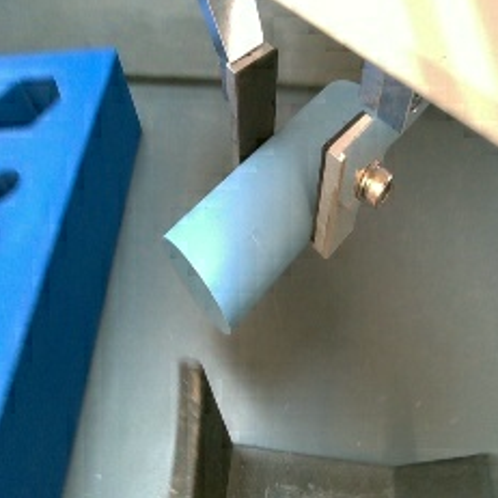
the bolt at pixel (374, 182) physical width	12 mm
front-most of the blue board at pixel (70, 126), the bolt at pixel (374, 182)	The bolt
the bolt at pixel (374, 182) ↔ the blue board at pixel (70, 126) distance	167 mm
